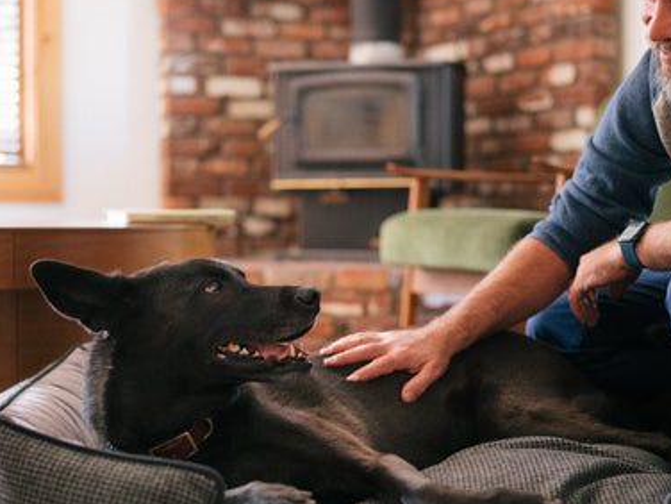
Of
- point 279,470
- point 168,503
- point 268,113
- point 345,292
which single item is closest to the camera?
point 168,503

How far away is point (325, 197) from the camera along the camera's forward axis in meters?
5.28

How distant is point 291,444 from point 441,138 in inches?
140

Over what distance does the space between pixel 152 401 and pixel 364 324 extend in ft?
10.8

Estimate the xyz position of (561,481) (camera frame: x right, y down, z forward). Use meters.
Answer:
(0.33, 0.33, 1.57)

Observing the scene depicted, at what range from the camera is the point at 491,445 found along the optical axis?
1813 millimetres

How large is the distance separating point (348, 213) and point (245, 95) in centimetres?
100

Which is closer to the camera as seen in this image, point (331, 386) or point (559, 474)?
point (559, 474)

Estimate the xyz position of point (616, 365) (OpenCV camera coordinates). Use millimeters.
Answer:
(552, 223, 2126)

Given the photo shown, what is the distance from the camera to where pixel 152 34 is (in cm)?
580

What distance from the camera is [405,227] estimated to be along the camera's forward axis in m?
4.16

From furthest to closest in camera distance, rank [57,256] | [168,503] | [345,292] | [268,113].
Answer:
[268,113], [345,292], [57,256], [168,503]

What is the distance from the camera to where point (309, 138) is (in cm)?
528

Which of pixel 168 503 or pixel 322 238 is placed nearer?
pixel 168 503

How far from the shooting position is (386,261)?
431cm

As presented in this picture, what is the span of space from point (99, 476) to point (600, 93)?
392 cm

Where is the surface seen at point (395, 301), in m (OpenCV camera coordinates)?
(0.27, 0.22, 4.89)

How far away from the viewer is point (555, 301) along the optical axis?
223cm

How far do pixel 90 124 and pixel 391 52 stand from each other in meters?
1.63

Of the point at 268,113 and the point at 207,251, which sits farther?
the point at 268,113

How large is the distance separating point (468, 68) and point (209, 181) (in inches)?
58.4

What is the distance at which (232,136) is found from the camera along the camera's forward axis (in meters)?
5.77

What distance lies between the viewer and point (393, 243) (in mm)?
4224
